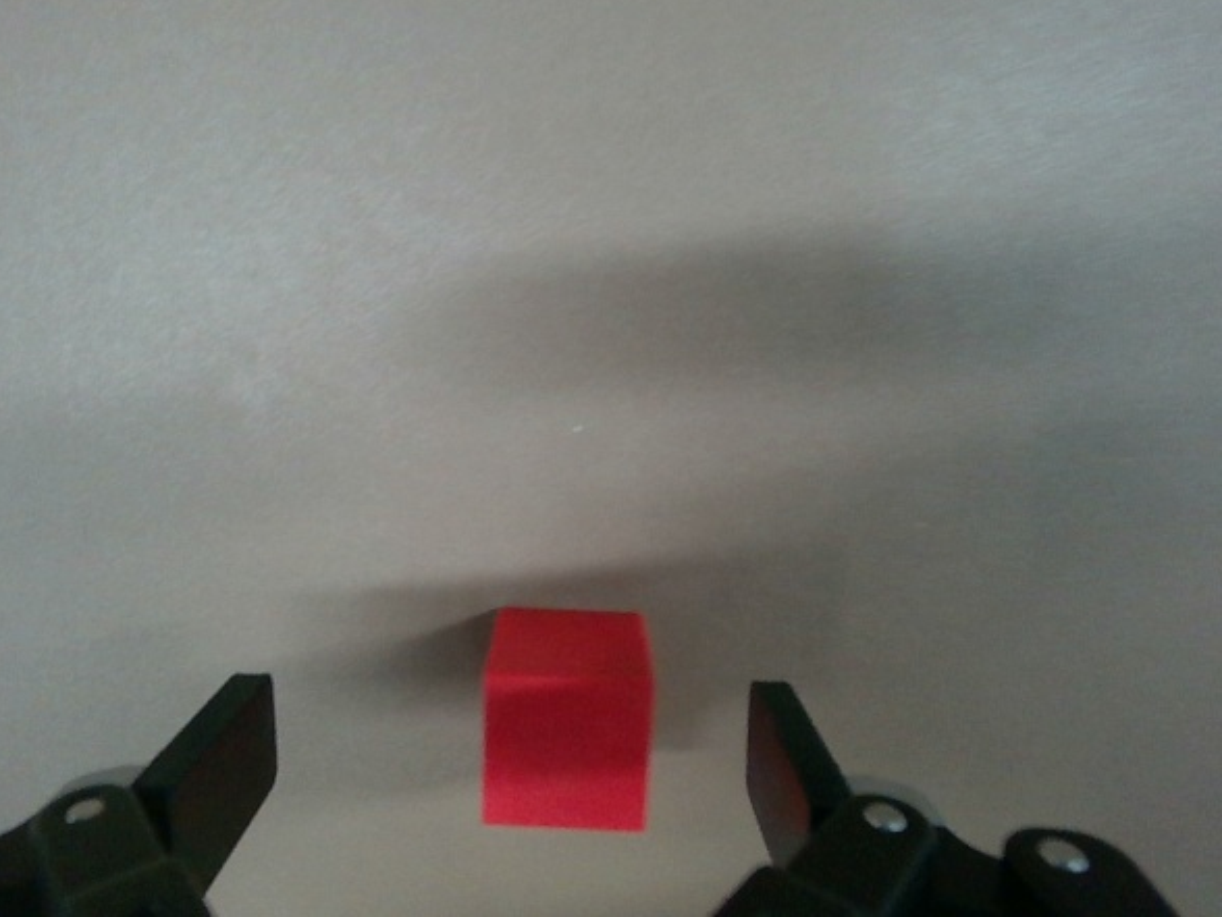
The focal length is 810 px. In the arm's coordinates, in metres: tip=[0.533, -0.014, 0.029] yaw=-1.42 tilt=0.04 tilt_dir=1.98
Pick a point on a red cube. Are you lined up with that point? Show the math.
Red cube: at (568, 720)
Spot straight below the gripper: (512, 731)
Gap right in the picture: about 0.012 m
Gap up in the picture: about 0.005 m
Picture right, in the arm's axes = (cos(yaw), sin(yaw)) = (cos(-1.42), sin(-1.42)) = (0.150, -0.989)
Picture up, in the arm's axes = (-sin(yaw), cos(yaw)) = (0.989, 0.150)
Move = gap right * picture right + gap up * picture up = 0.012 * (0.150, -0.989) + 0.005 * (0.989, 0.150) = (0.007, -0.011) m
Target = tip + move = (0.533, -0.014) + (0.007, -0.011) = (0.540, -0.025) m
Length of the move = sqrt(0.007^2 + (-0.011)^2) = 0.013 m
Lined up (within 0.02 m)? 0.013 < 0.02, so yes
